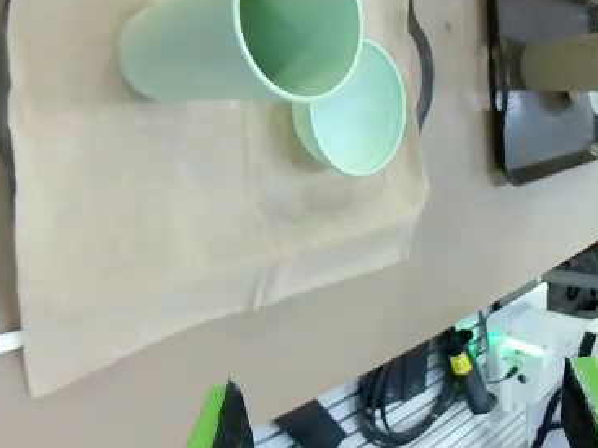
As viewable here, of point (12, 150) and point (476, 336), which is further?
point (476, 336)

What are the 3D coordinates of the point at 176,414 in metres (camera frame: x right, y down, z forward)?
(-0.100, 0.153, 0.454)

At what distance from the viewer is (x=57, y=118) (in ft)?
1.179

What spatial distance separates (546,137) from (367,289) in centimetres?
42.4

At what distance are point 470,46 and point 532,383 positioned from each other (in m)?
0.675

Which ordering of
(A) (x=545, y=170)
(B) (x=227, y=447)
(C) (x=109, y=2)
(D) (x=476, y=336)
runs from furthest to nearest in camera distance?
1. (D) (x=476, y=336)
2. (A) (x=545, y=170)
3. (C) (x=109, y=2)
4. (B) (x=227, y=447)

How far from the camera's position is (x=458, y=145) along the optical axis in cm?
67.2

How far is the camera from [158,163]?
413 millimetres

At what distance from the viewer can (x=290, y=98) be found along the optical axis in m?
0.287

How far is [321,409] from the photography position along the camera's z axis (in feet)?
2.446

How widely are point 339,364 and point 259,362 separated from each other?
10.0cm

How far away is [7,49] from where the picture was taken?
314mm

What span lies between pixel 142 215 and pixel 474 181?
0.441 meters

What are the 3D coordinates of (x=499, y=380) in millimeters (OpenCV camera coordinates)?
(362, 295, 1024)

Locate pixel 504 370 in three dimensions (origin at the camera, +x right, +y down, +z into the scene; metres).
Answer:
(0.373, 0.278, 1.029)

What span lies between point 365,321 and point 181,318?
214mm

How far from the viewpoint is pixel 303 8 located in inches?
13.12

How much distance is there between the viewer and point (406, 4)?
0.549 metres

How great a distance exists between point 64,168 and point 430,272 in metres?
0.430

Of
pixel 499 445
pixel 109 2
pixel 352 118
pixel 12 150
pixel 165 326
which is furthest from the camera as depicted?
pixel 499 445

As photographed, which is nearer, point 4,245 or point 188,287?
point 4,245

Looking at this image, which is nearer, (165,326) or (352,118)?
(165,326)

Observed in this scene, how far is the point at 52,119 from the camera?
0.357 m
